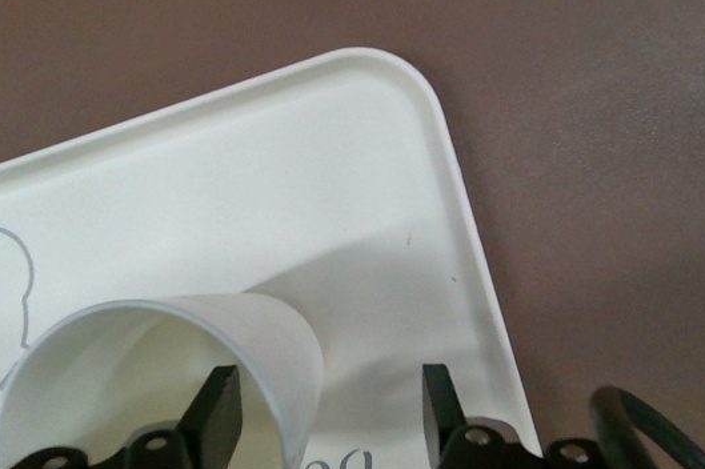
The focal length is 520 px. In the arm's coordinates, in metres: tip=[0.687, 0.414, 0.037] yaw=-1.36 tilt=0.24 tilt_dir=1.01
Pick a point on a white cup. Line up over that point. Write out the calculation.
White cup: pixel (121, 367)
Going straight down, the gripper lands at: (329, 387)
Gap right in the picture ≈ -0.068 m
Gap up in the picture ≈ 0.005 m
Picture right, in the arm's axes = (cos(yaw), sin(yaw)) = (cos(-1.36), sin(-1.36)) = (0.209, -0.978)
Picture up, in the arm's axes = (-sin(yaw), cos(yaw)) = (0.978, 0.209)
Move = gap right * picture right + gap up * picture up = -0.068 * (0.209, -0.978) + 0.005 * (0.978, 0.209) = (-0.009, 0.068) m
Goal = tip + move = (0.687, 0.414) + (-0.009, 0.068) = (0.678, 0.482) m
Distance to move = sqrt((-0.009)^2 + 0.068^2) = 0.069 m
Already lined up (within 0.02 m)? 0.069 >= 0.02, so no
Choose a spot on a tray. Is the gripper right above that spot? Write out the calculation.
Tray: pixel (301, 184)
Going straight down, the gripper lands at: (329, 387)
Gap right in the picture ≈ -0.018 m
Gap up in the picture ≈ 0.067 m
Picture right, in the arm's axes = (cos(yaw), sin(yaw)) = (cos(-1.36), sin(-1.36)) = (0.209, -0.978)
Picture up, in the arm's axes = (-sin(yaw), cos(yaw)) = (0.978, 0.209)
Move = gap right * picture right + gap up * picture up = -0.018 * (0.209, -0.978) + 0.067 * (0.978, 0.209) = (0.062, 0.032) m
Goal = tip + move = (0.687, 0.414) + (0.062, 0.032) = (0.749, 0.446) m
Distance to move = sqrt(0.062^2 + 0.032^2) = 0.070 m
Lined up (within 0.02 m)? 0.070 >= 0.02, so no
